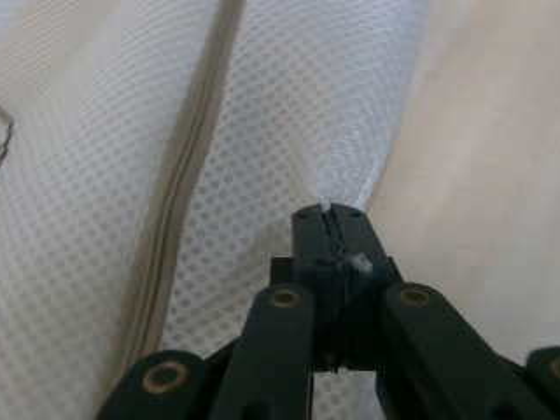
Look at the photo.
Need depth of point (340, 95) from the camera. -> 0.127 metres
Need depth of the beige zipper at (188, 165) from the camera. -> 0.117 metres
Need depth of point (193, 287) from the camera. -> 0.107 metres
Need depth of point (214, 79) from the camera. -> 0.131 metres
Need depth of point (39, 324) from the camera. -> 0.104 metres
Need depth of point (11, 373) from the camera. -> 0.101 metres
